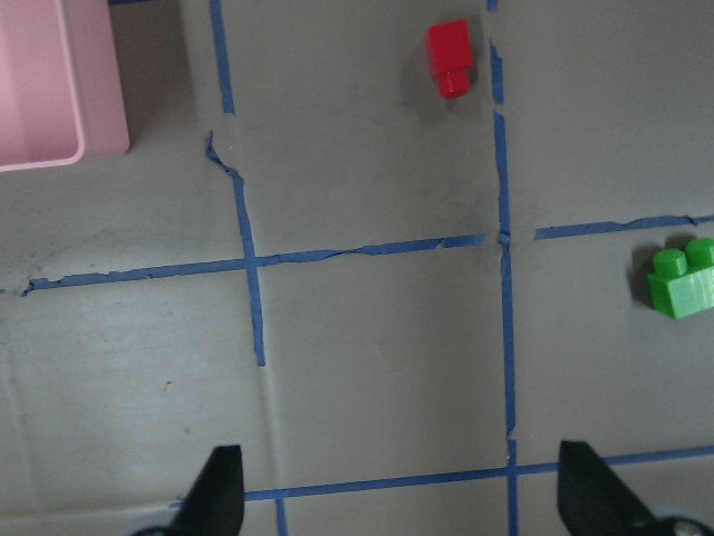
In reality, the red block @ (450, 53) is 36 millimetres wide.
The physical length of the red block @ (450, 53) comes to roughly 58 millimetres.
